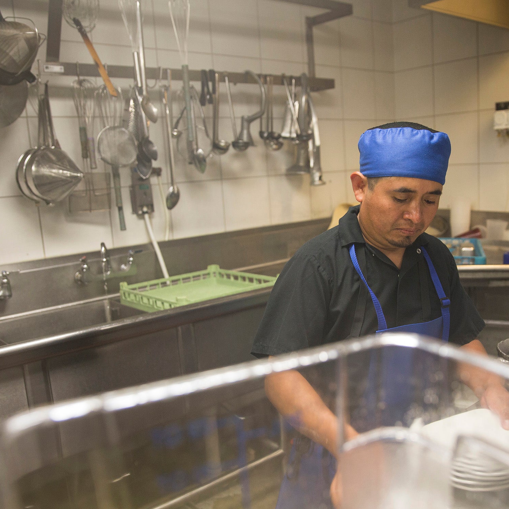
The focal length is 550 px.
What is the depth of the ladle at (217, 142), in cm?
260.9
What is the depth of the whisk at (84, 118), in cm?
225.0
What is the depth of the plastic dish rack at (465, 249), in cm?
268.0
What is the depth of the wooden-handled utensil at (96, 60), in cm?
211.1
